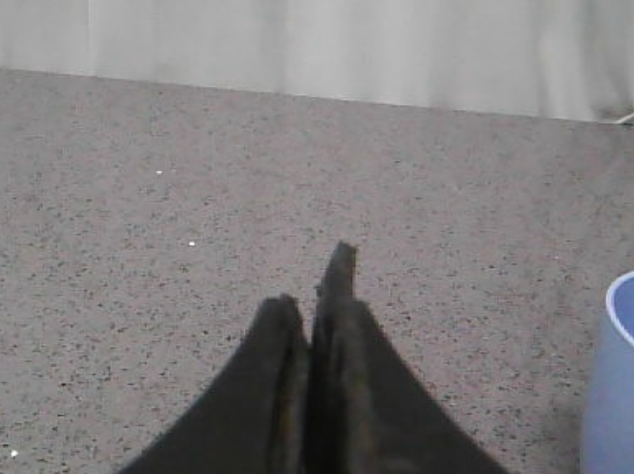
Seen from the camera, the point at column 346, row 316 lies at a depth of 4.4 in.
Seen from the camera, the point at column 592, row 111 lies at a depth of 30.8 in.
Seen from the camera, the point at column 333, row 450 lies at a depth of 3.8 in.
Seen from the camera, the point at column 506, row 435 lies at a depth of 16.3 in.
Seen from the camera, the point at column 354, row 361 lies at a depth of 3.9 in.
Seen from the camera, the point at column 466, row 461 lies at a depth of 3.1 in.
